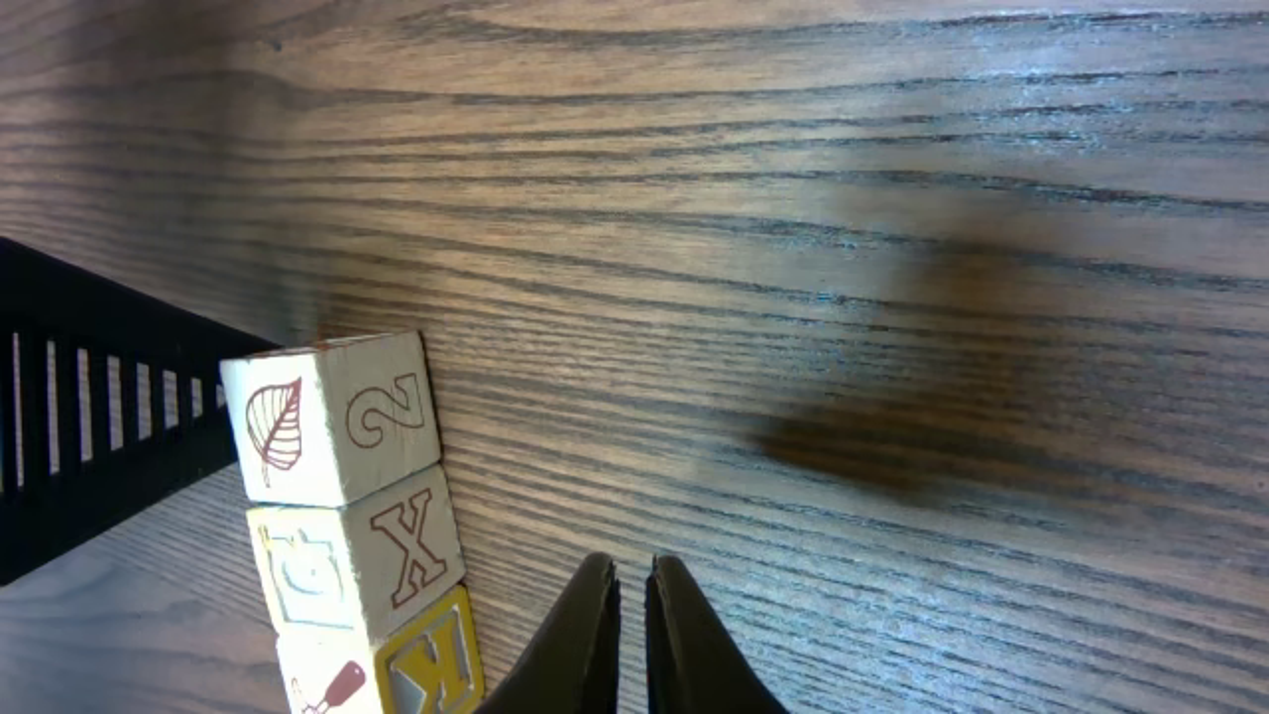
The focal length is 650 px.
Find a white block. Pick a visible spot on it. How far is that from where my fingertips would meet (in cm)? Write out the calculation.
Where the fingertips would meet: pixel (627, 590), depth ≈ 9.5 cm
White block: pixel (332, 417), depth ≈ 12.1 cm
Ahead = object depth - fingertip depth = 12.1 - 9.5 = 2.6 cm
Right of the fingertips ≈ -5.6 cm
Down from the fingertips ≈ -2.3 cm
Straight-line distance = sqrt(ahead^2 + right^2 + down^2) = sqrt(2.6^2 + (-5.6)^2 + (-2.3)^2) = 6.6 cm
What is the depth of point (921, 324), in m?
0.101
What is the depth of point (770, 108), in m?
0.104
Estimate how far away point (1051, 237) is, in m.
0.091
